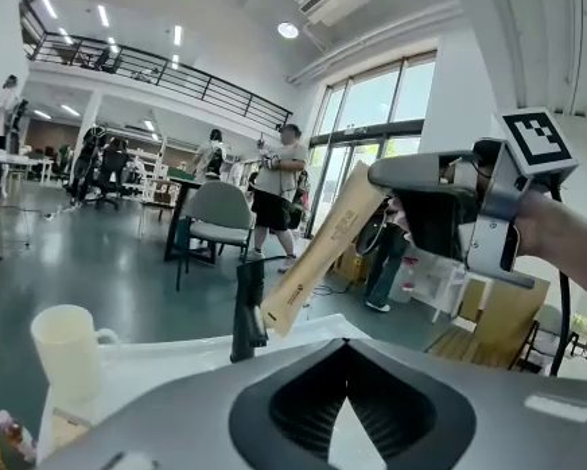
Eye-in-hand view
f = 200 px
> Is it the case that pixel (173,205) lies farther from the camera than the toothbrush at (318,244)? Yes or no?
yes
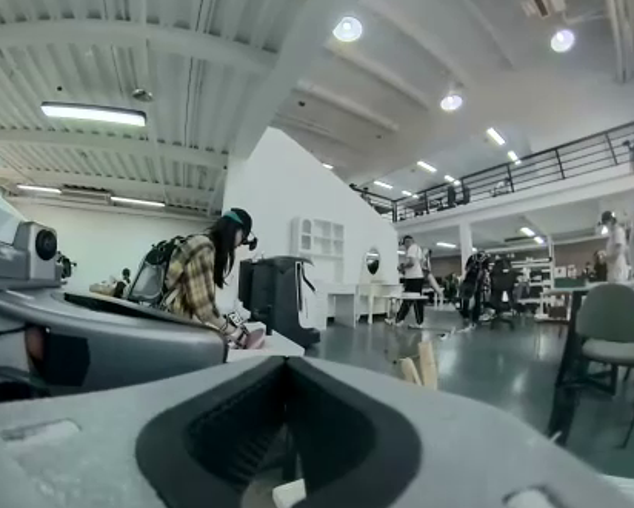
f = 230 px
> Is it the case that the handles at (427,365) lies farther from the camera than pixel (363,273)? Yes or no?
no
